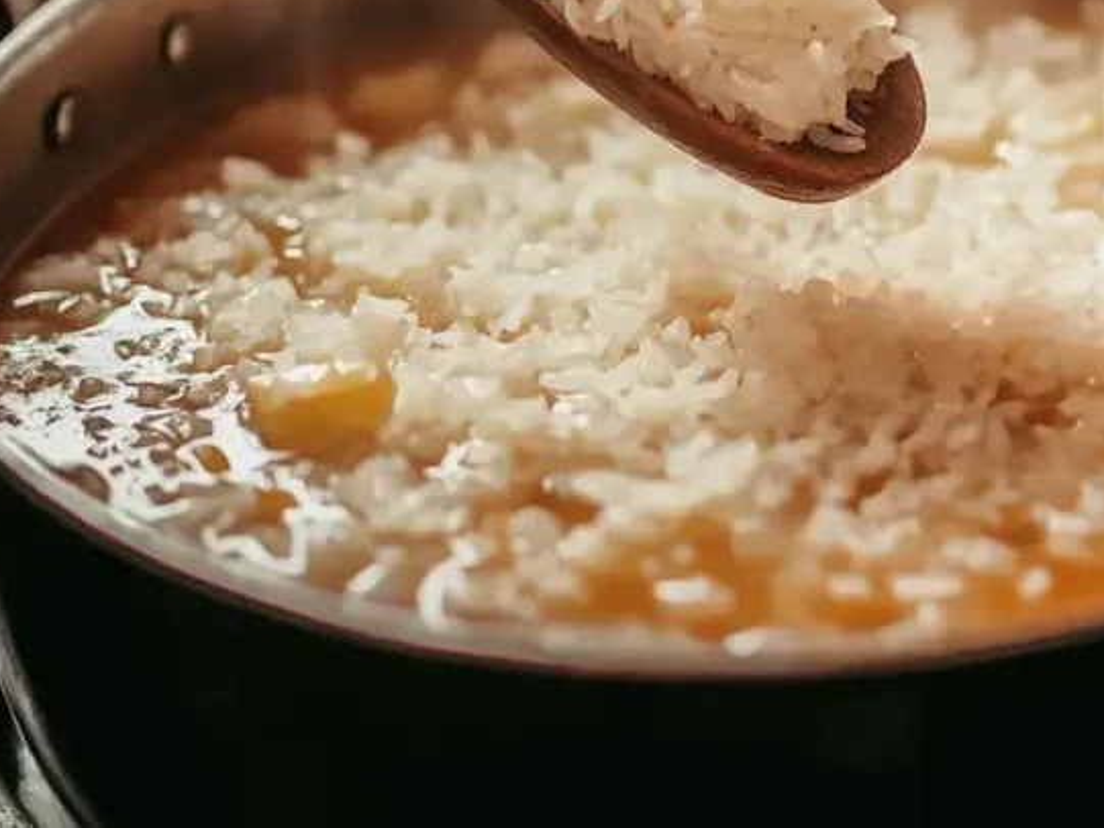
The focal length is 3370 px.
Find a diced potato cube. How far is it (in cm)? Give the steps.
Location: (321, 404)
Opposite edges: (249, 415), (392, 392)
Span in the image = √((392 - 249)² + (415 - 392)²) = 145 px
Actual span ≈ 2.0 cm
Depth = focal length · actual span / span in the image = 3370 · 2.0 / 145 = 46.5 cm
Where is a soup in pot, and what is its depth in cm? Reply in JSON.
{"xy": [796, 361], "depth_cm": 47.1}
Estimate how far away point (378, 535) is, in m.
0.45
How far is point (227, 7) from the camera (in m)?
0.56
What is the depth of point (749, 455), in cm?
45.9
